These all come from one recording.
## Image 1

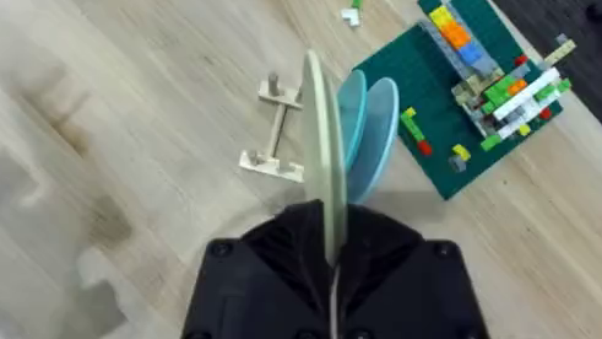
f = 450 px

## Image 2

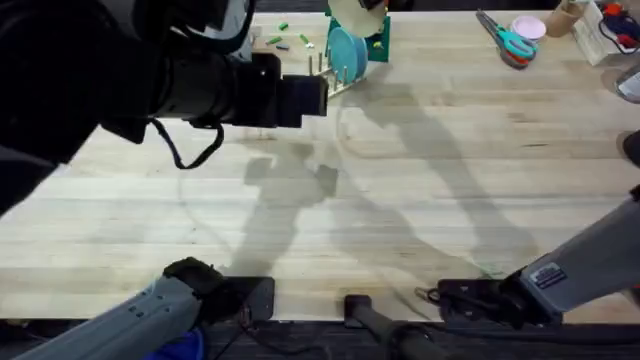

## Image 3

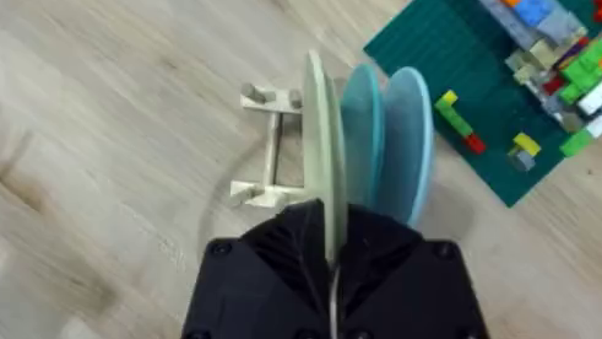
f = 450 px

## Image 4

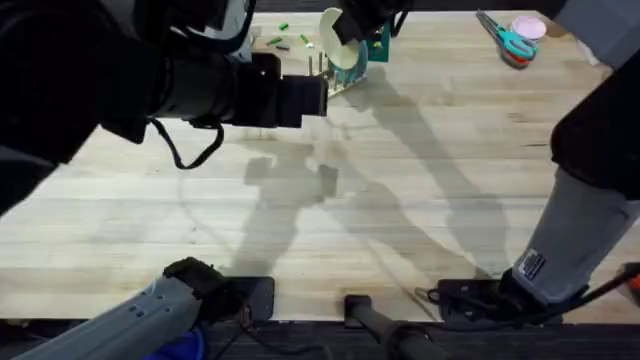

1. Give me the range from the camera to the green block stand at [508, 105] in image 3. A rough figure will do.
Depth: 32 cm.
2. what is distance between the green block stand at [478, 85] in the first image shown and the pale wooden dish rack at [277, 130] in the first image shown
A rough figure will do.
About 18 cm apart.
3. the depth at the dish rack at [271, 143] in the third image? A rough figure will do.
Close to 32 cm.
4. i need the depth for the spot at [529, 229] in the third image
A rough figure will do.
33 cm, roughly.
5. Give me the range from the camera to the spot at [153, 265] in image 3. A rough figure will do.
I'd estimate 34 cm.
